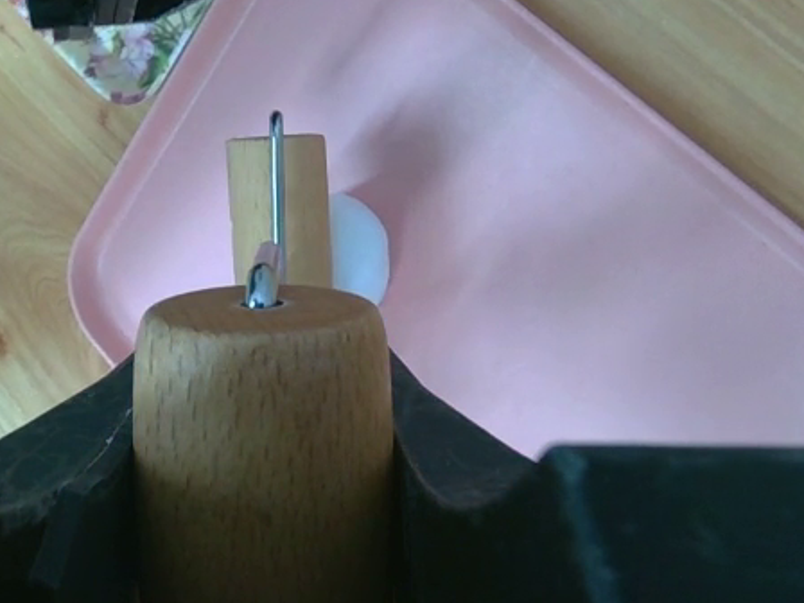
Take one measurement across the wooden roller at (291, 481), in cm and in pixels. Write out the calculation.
Actual size: about 3.0 cm
Opposite edges: (137, 481), (392, 481)
Apparent size = 392 - 137 = 255 px
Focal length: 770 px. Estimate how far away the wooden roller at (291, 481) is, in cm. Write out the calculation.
Distance from the camera = focal length * actual size / apparent size = 770 * 3.0 / 255 = 9.1 cm
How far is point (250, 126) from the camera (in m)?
0.301
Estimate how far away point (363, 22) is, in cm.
27.1
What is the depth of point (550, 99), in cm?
24.4
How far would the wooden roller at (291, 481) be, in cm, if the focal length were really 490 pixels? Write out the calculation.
Distance from the camera = focal length * actual size / apparent size = 490 * 3.0 / 255 = 5.8 cm
